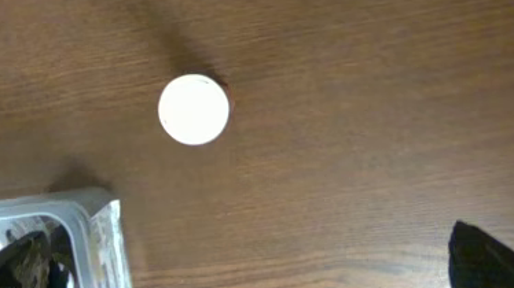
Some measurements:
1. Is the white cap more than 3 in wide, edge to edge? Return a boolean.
false
